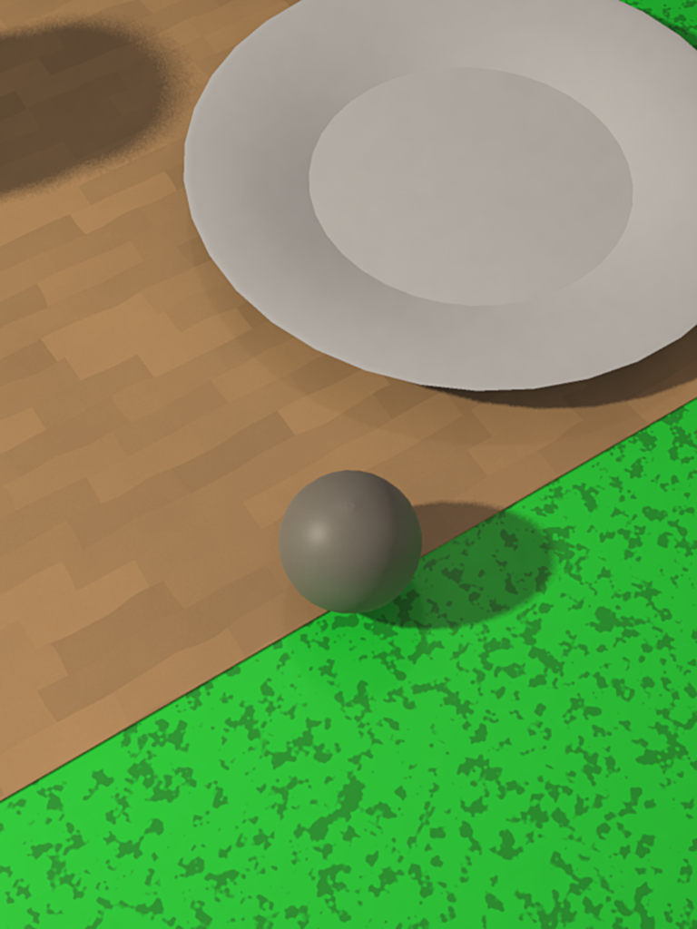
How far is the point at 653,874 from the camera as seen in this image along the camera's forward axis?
36.3 centimetres

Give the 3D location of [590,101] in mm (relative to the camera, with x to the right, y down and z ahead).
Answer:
(95, -142, 515)

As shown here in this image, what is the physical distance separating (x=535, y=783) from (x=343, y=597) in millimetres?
77

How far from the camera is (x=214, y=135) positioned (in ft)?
1.605

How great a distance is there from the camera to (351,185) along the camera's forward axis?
492 mm

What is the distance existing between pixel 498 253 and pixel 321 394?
0.087m

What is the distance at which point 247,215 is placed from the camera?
1.548ft

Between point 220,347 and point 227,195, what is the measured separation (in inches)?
2.36

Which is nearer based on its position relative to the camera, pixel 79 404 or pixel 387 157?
pixel 79 404

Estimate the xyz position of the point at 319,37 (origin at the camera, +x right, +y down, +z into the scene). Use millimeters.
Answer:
(-11, -169, 521)

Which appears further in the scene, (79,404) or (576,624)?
(79,404)

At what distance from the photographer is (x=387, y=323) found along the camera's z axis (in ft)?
1.471

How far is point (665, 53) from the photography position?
515mm

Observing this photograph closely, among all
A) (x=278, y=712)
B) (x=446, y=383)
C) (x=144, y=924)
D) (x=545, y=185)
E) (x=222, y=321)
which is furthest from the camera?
(x=545, y=185)

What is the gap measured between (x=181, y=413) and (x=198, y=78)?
0.532 feet

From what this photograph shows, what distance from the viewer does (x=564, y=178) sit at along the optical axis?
1.622 ft

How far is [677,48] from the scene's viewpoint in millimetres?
515
